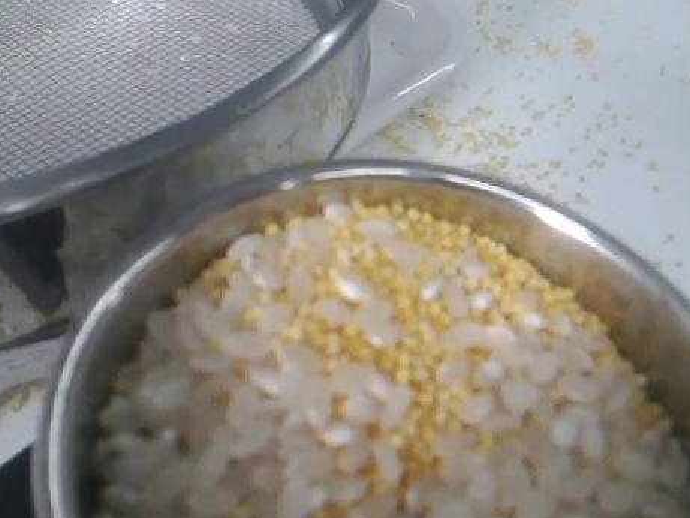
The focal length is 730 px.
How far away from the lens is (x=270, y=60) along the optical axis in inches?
7.96

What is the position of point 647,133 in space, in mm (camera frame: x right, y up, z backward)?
(91, 38, -223)

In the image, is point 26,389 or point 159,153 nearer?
point 159,153

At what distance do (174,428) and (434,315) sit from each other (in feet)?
0.114

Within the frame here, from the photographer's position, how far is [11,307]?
121 millimetres

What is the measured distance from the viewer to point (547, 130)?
0.219 meters

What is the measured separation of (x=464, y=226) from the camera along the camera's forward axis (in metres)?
0.104

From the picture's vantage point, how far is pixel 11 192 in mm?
102

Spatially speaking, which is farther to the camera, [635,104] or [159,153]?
[635,104]

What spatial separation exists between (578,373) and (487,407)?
0.013 meters

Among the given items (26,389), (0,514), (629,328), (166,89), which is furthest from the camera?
(166,89)

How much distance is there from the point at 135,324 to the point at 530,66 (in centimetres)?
18.4

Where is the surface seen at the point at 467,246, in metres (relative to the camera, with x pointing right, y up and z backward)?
(0.017, 0.002, -0.102)

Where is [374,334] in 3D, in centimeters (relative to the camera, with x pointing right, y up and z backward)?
(0.4, -0.9, -9.2)

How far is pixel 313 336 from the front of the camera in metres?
0.092

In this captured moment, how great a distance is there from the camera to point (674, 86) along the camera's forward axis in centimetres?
24.1

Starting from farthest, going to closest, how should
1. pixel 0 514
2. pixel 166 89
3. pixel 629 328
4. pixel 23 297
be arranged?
pixel 166 89 → pixel 23 297 → pixel 629 328 → pixel 0 514

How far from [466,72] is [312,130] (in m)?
0.105

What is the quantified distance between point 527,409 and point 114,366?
0.164 feet

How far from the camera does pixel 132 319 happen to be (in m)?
0.093

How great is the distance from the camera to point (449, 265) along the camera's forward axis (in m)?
0.100

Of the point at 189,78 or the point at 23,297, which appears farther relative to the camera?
the point at 189,78

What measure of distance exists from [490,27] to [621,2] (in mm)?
58
